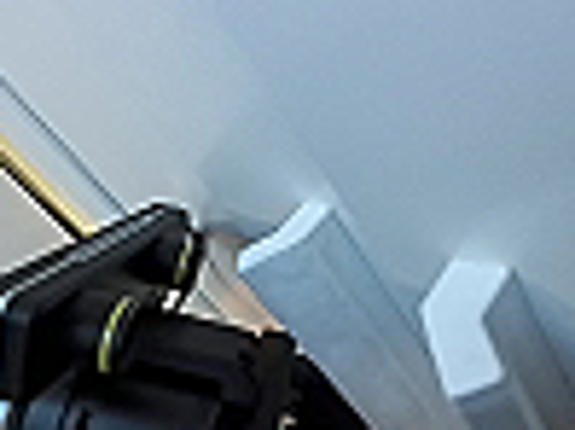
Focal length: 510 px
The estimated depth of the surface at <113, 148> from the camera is 26.2 cm.
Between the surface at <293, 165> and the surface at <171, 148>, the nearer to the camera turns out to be the surface at <293, 165>.
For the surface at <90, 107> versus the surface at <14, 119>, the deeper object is the surface at <14, 119>.
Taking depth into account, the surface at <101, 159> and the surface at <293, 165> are 18.7 cm apart.
